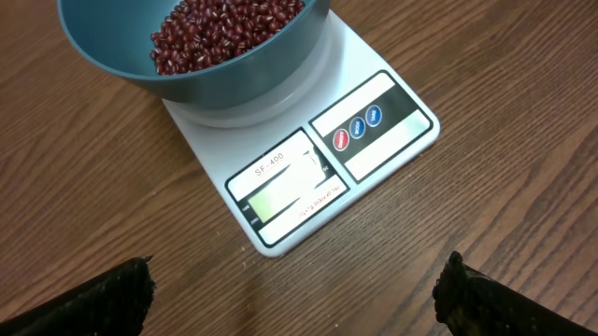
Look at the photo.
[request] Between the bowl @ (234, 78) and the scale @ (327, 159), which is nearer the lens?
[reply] the bowl
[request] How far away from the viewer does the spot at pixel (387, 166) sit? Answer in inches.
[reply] ~8.0 inches
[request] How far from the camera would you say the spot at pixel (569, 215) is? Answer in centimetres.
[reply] ~19.1 centimetres
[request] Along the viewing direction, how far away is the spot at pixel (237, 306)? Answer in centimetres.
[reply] ~20.4 centimetres
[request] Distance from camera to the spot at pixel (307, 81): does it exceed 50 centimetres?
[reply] no
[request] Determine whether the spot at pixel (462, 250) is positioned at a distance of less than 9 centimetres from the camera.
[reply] no
